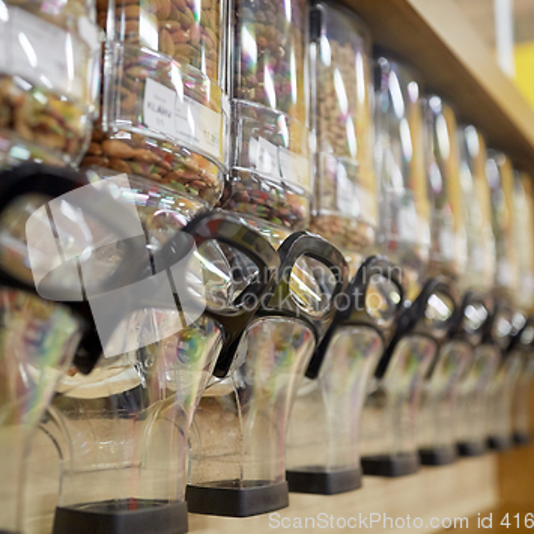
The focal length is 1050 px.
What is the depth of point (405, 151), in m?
1.70
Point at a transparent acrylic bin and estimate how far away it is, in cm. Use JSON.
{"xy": [402, 172], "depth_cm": 166.8}
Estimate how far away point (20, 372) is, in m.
0.99
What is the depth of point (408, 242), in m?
1.62
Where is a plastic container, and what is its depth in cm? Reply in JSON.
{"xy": [262, 387], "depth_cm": 127.7}
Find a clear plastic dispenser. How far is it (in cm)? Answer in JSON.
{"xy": [452, 270], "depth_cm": 178.7}
